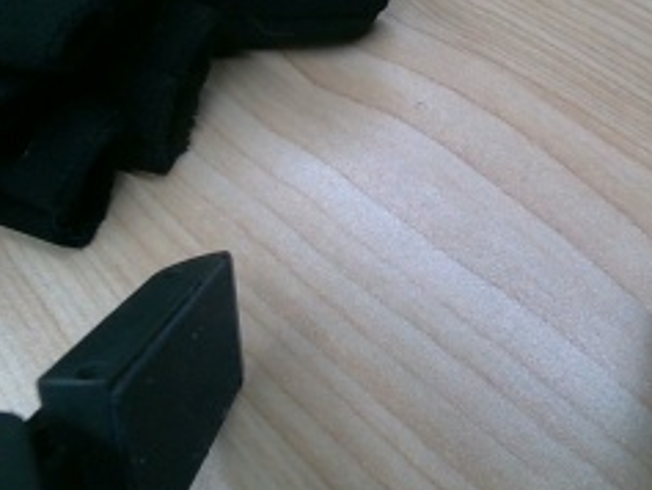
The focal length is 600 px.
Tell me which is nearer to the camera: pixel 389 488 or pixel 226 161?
pixel 389 488

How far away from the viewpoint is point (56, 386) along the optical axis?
0.06 meters

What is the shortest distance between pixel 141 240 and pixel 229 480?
49 mm

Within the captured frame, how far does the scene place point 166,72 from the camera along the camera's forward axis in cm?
12.2

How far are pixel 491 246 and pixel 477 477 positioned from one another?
0.04 metres

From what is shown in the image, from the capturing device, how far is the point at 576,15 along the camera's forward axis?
0.452ft

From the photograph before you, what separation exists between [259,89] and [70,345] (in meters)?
0.07

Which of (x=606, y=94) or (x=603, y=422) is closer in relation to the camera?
(x=603, y=422)

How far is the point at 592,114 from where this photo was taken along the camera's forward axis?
12.3 centimetres

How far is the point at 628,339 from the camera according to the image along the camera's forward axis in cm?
9.8

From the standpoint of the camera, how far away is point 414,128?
0.13 meters

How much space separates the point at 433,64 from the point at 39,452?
0.11 meters

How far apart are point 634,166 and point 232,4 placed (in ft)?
0.30

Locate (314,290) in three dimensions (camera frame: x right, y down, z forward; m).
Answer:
(-0.002, 0.008, 0.111)

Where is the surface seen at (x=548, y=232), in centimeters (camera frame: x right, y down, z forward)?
(4.3, -0.2, 11.1)

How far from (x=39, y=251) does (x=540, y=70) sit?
0.11 meters

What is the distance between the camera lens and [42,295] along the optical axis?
11.8 cm

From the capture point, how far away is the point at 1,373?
0.11 meters

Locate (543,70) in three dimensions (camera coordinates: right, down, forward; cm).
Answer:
(5.0, -4.0, 13.0)

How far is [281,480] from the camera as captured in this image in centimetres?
9.6
